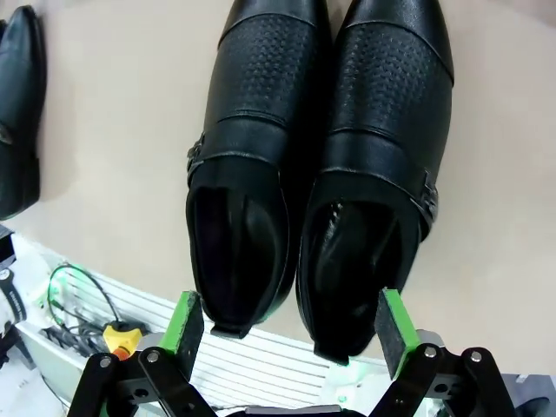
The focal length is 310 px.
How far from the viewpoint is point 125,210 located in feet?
1.01

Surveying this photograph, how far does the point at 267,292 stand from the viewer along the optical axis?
0.609 ft

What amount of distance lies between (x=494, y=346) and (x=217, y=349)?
461 mm

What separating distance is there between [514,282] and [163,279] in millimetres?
361

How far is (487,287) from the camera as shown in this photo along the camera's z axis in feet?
0.79

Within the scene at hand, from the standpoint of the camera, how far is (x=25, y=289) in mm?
518

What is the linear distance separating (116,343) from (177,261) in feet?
1.17

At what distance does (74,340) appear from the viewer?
2.053 feet

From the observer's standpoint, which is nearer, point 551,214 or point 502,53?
point 502,53

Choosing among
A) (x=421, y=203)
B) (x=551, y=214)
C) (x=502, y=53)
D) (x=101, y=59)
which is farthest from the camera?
(x=101, y=59)

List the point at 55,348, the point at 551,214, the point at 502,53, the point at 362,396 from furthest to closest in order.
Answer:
1. the point at 55,348
2. the point at 362,396
3. the point at 551,214
4. the point at 502,53

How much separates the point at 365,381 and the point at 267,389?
0.20 meters

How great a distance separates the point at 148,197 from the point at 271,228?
179mm

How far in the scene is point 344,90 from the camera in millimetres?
162

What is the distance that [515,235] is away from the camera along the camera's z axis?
0.22 m

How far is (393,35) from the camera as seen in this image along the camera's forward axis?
0.514ft

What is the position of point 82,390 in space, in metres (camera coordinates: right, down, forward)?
(-0.061, 0.054, 0.073)

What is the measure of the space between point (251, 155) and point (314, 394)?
0.54 m

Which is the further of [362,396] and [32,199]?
[362,396]

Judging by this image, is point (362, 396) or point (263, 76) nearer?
point (263, 76)

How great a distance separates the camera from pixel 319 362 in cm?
49.8

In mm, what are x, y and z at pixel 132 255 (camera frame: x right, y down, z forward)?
(-165, 46, 327)

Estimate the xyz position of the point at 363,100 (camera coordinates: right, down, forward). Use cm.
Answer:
(4.5, -6.1, 15.6)
